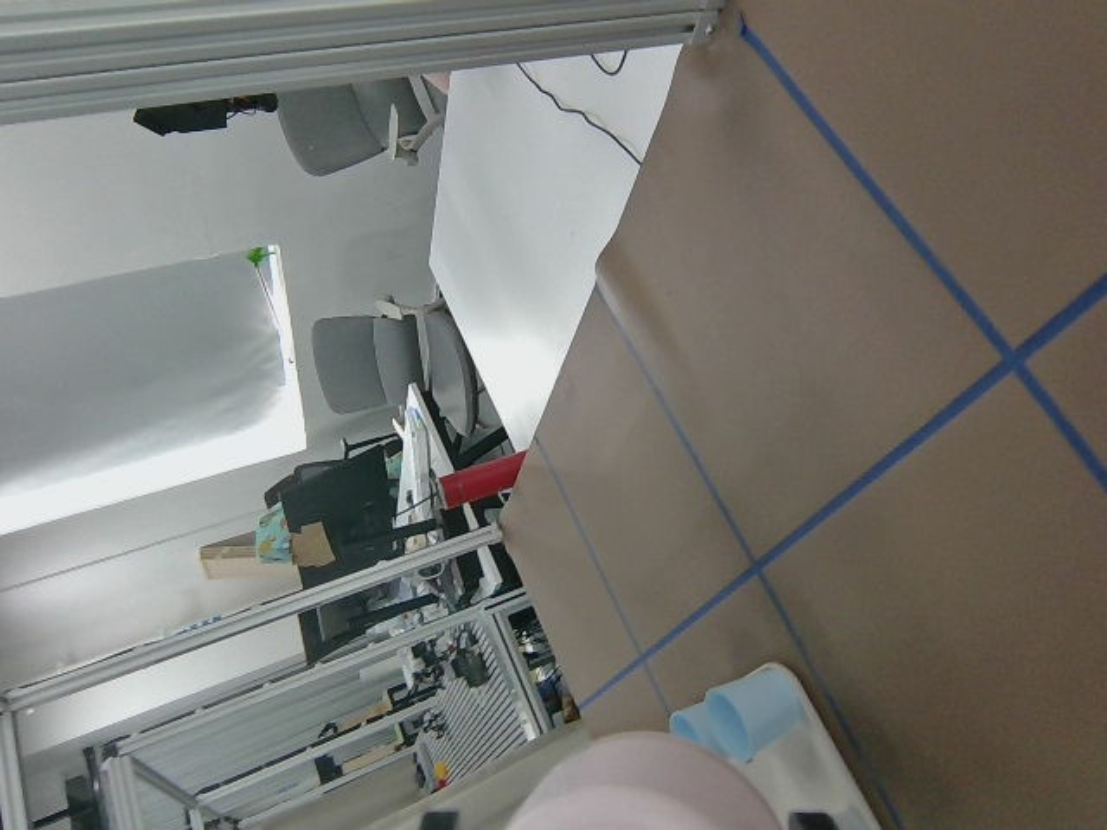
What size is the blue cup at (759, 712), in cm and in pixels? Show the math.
Real size ≈ 10.1 cm
Endpoints: (711, 732), (797, 697)
Size in the image = √((797 - 711)² + (732 - 697)²) = 93 px
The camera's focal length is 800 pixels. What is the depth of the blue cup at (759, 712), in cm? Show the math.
Distance = focal length × real size / size in the image = 800 × 10.1 / 93 = 86.9 cm
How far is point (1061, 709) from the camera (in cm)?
56.6
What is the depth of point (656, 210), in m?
0.85
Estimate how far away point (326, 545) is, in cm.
239.4
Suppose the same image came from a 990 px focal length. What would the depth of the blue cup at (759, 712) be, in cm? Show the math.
Distance = focal length × real size / size in the image = 990 × 10.1 / 93 = 107.5 cm
